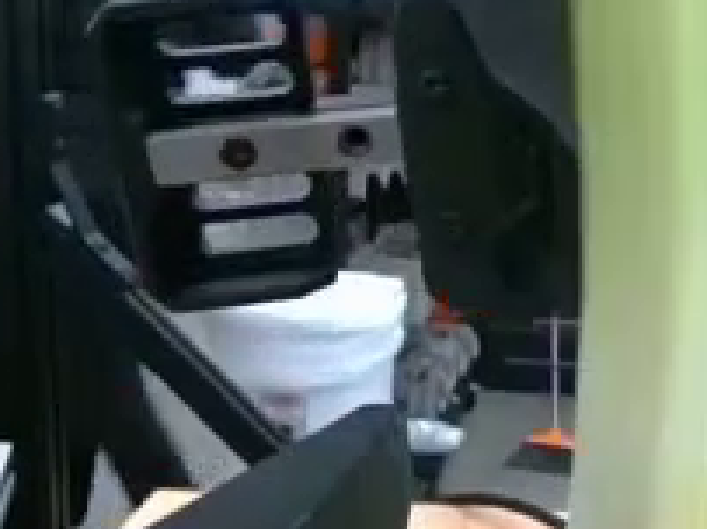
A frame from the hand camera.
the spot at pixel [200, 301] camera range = 0.226 m.
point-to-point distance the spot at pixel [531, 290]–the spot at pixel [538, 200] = 0.015 m.
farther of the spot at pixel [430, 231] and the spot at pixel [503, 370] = The spot at pixel [503, 370].
